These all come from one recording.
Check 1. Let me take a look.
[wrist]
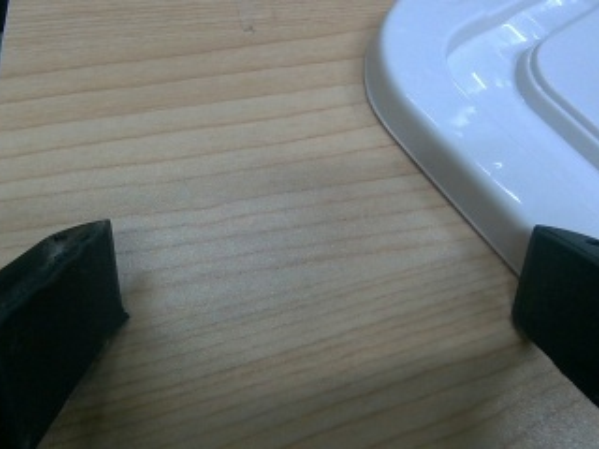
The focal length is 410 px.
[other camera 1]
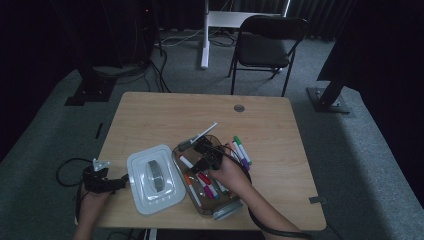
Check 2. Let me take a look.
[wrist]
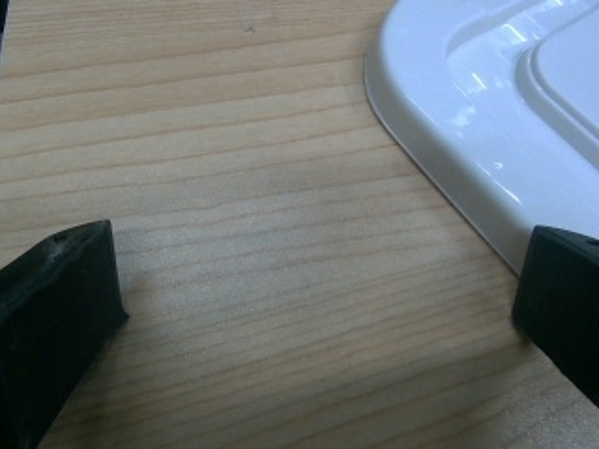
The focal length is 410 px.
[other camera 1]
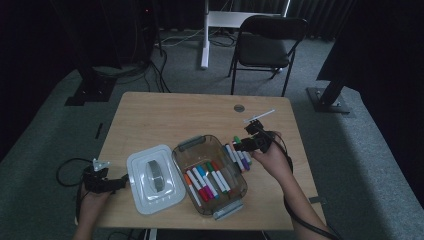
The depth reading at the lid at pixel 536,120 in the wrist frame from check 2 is 0.121 m.
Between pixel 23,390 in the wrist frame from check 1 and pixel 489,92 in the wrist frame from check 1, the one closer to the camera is pixel 23,390 in the wrist frame from check 1.
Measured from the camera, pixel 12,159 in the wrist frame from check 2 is 0.113 m away.
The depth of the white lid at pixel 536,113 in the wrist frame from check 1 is 0.122 m.
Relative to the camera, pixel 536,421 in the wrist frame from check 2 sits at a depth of 0.092 m.
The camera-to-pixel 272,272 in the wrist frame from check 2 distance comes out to 0.103 m.
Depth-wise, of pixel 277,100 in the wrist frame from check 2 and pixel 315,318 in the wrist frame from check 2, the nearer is pixel 315,318 in the wrist frame from check 2.
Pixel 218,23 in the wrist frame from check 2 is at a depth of 0.139 m.
